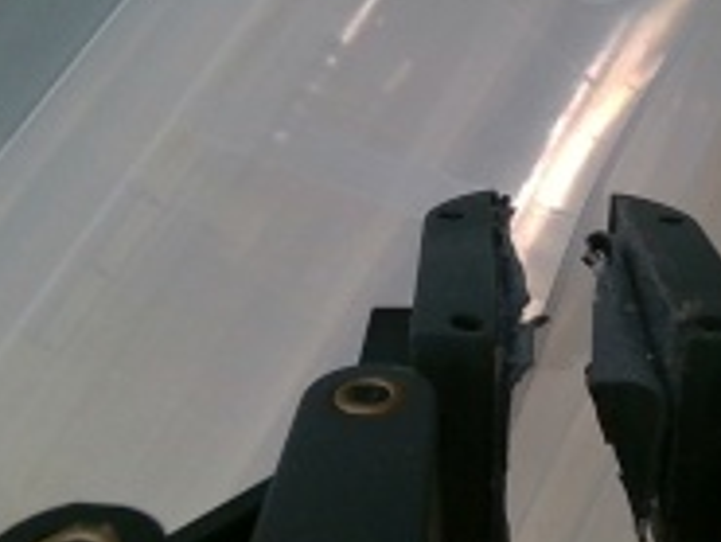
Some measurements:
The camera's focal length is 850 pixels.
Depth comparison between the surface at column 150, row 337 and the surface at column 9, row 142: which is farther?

the surface at column 9, row 142

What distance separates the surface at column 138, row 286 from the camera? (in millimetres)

352 millimetres

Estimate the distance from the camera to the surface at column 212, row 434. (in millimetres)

313 millimetres

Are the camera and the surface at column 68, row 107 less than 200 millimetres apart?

no

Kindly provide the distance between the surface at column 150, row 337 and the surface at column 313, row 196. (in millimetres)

83 millimetres

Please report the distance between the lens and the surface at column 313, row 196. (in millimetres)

333 millimetres

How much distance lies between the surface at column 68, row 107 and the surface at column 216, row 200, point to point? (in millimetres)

102 millimetres

